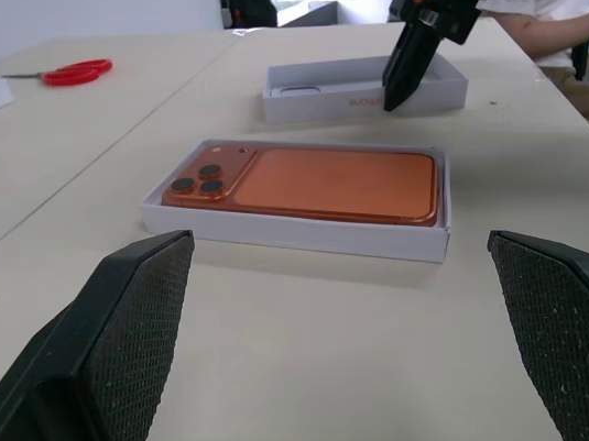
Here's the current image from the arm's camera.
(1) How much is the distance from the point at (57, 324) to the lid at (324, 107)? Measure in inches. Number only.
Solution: 13.5
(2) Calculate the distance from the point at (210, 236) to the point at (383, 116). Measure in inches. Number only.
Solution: 8.0
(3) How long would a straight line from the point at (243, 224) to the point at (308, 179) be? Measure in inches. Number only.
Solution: 1.9
